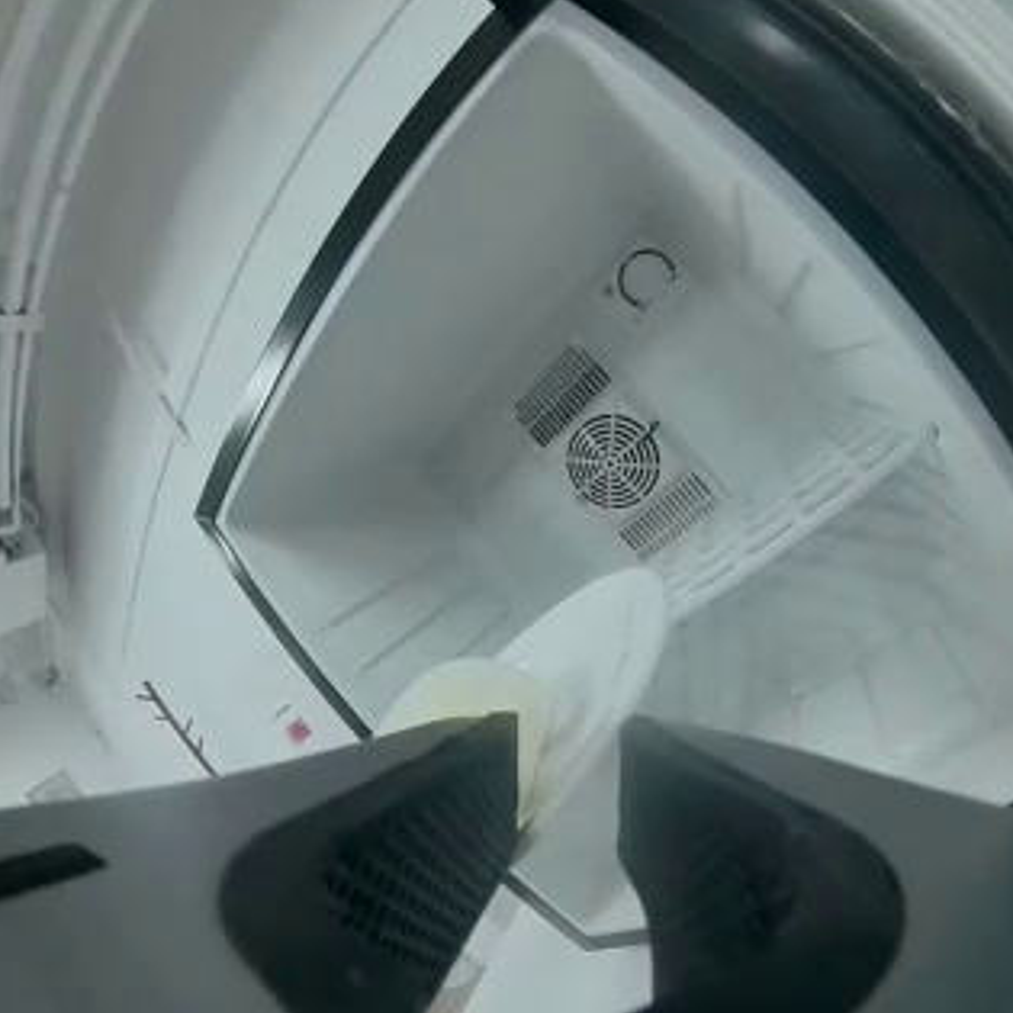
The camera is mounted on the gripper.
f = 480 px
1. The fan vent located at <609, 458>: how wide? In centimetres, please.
The real-world width of the fan vent located at <609, 458> is close to 8 centimeters.
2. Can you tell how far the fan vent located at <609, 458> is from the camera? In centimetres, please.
Relative to the camera, the fan vent located at <609, 458> sits at a depth of 40 centimeters.
